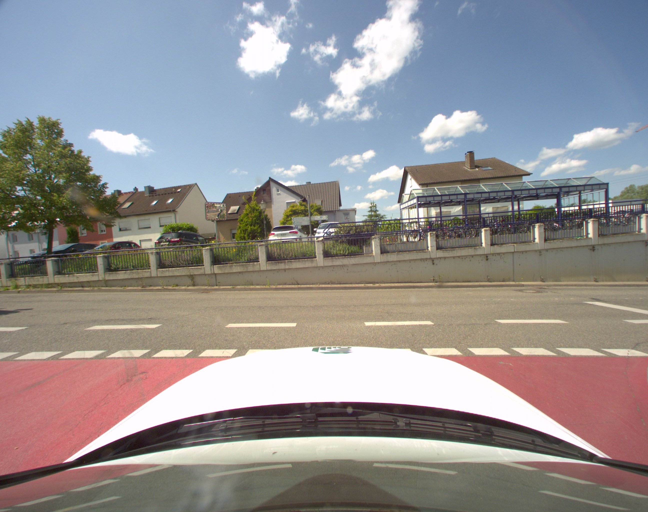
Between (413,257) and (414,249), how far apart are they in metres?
0.52

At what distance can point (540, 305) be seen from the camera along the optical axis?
713cm

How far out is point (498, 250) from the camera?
11.1 metres

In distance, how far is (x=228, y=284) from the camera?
11.0m

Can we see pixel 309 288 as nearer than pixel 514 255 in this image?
Yes

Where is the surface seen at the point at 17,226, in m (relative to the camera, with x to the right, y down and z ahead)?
(-18.73, -1.66, 14.58)

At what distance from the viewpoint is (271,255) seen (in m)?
11.2

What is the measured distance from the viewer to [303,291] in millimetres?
10067

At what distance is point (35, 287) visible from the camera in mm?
11657

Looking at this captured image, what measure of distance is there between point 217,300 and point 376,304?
5.38 metres

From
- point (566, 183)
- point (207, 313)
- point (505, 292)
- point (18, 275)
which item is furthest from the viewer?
point (566, 183)

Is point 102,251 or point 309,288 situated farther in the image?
point 102,251

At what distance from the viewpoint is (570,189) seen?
45.2ft

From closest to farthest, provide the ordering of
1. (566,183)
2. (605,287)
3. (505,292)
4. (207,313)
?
(207,313) < (505,292) < (605,287) < (566,183)

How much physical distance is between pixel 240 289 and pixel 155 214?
33069 millimetres

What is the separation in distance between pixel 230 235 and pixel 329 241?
23.1 m

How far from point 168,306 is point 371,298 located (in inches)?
255

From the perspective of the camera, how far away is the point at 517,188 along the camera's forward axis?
538 inches

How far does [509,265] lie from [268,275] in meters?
11.2

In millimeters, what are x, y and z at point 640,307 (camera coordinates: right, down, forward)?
(8735, 1469, 6791)

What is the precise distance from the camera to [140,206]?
36.7m

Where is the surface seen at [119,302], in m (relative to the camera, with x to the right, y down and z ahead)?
(-7.13, 1.63, 8.29)
